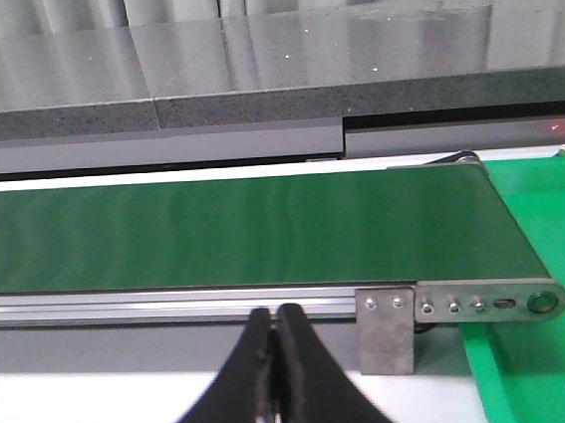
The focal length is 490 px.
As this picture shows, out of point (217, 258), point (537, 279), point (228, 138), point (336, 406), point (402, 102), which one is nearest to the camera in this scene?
point (336, 406)

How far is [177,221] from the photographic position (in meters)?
0.372

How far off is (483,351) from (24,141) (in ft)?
1.860

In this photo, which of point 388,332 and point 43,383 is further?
point 43,383

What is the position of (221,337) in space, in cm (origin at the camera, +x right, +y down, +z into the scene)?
(-4.5, 9.3, 36.1)

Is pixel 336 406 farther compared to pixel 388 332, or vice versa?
pixel 388 332

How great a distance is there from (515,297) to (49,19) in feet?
3.919

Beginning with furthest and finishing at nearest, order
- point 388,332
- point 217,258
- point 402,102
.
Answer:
point 402,102 > point 217,258 > point 388,332

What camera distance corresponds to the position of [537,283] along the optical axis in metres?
0.274

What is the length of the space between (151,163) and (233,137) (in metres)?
0.113

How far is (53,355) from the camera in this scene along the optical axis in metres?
0.360

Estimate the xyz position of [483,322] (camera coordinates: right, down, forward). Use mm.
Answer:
(122, 68, 304)

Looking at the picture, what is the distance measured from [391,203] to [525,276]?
11.0 cm

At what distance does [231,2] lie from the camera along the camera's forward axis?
1.097 m

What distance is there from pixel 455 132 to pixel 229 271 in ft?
1.257

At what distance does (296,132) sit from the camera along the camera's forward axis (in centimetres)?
59.3

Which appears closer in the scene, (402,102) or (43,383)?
(43,383)

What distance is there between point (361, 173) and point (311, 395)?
1.129 ft

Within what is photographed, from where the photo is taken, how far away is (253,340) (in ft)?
0.309

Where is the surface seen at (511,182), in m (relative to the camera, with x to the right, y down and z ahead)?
(0.221, -0.028, 0.482)

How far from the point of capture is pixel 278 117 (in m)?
0.571

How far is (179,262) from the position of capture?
32.4cm

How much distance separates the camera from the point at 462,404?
294 millimetres
